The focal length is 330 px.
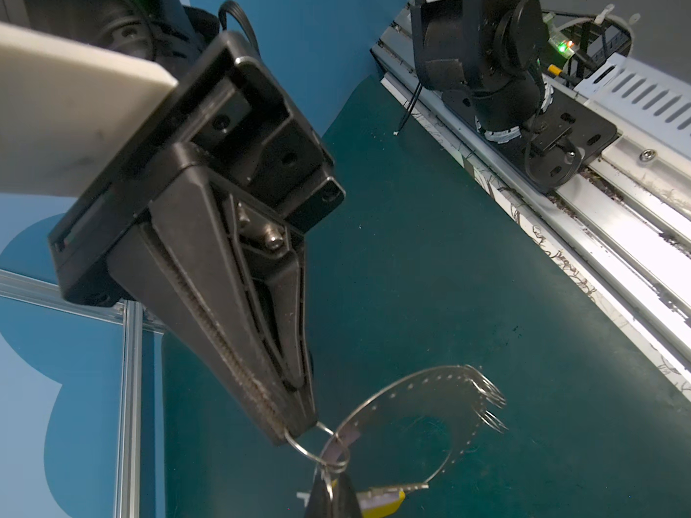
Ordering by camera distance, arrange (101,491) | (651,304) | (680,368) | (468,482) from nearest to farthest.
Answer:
1. (680,368)
2. (651,304)
3. (468,482)
4. (101,491)

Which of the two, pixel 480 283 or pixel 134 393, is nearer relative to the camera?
pixel 480 283

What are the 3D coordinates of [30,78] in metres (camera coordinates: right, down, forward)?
(-0.062, -0.033, 0.066)

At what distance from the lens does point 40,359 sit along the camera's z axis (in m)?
0.559

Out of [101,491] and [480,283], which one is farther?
[101,491]

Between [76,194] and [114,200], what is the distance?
0.015 m

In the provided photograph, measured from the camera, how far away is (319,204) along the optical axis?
0.137 metres

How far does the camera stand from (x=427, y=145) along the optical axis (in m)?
0.453

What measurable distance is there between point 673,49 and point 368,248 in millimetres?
318

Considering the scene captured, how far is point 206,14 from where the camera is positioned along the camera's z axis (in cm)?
16.1

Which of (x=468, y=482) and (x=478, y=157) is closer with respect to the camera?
(x=468, y=482)

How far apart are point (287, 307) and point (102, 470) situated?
2.177 feet

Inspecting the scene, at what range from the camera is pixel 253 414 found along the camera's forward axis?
0.083 metres

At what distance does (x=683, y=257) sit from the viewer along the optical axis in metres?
0.259

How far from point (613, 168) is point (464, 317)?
0.561 feet

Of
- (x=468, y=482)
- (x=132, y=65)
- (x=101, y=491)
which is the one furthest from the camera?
(x=101, y=491)

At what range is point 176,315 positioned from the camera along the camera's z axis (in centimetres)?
8.8

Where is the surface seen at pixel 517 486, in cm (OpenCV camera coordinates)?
(14.1, 17.4, 25.7)

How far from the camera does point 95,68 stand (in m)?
0.076

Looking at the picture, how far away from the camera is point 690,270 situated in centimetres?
25.4

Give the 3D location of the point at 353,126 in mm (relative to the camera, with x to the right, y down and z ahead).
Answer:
(10, -197, 571)

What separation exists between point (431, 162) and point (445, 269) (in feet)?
0.462

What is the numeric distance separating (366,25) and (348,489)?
621mm
